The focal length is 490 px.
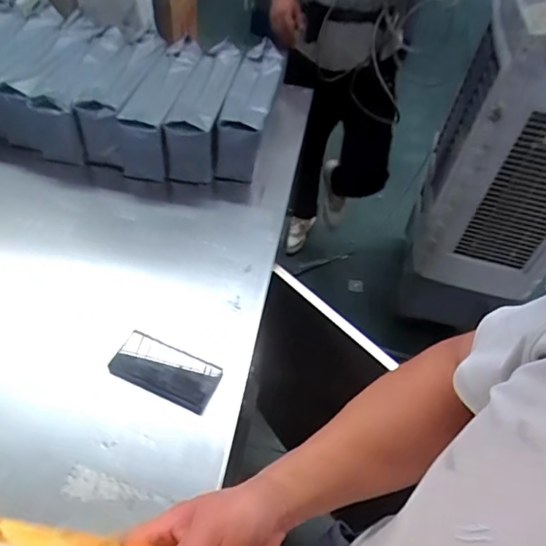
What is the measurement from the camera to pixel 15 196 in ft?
3.25

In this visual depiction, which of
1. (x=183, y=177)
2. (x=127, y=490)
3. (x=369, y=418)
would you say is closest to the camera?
(x=369, y=418)

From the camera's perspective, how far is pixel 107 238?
3.205 feet

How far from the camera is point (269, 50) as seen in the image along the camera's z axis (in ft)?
4.14

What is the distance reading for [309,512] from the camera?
457 mm

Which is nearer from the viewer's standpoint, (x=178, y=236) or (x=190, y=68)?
(x=178, y=236)

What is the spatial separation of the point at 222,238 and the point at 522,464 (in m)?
0.77

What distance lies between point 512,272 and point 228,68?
1.13m

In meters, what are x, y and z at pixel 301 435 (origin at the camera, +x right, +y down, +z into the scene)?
(0.082, 0.473, 1.416)

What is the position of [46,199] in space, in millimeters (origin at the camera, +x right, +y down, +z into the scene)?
(-459, -149, 985)

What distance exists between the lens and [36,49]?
113.4 centimetres

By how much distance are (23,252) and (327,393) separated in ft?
2.59

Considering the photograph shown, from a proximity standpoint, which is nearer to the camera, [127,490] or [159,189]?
[127,490]

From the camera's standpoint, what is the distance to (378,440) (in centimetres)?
44.7

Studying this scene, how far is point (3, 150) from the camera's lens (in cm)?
112.4

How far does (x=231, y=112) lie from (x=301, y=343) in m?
0.55

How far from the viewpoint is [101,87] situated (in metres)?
1.05

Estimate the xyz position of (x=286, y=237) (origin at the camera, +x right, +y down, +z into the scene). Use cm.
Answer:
(6.3, -16.5, 226.1)

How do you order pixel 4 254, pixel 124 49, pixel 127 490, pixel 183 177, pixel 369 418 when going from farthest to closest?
pixel 124 49
pixel 183 177
pixel 4 254
pixel 127 490
pixel 369 418

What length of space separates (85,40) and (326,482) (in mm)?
1180

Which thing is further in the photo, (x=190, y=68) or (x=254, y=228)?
(x=190, y=68)

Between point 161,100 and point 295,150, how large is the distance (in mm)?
350

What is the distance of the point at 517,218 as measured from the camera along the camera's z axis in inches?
57.81
